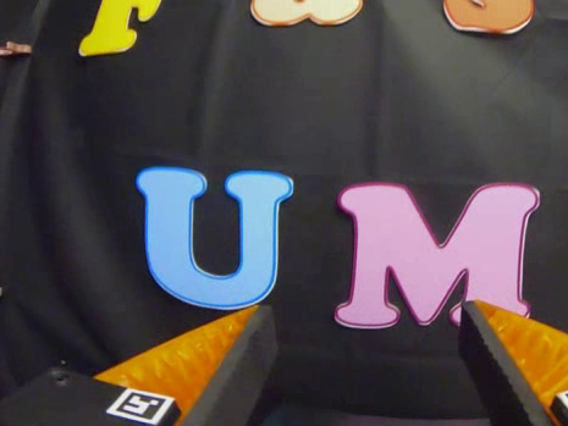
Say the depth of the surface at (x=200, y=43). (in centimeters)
77.0
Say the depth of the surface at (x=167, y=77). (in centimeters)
78.3
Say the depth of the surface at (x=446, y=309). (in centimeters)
66.3
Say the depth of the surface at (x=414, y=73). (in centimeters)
67.6
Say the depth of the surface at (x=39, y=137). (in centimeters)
84.1
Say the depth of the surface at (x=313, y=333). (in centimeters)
72.4
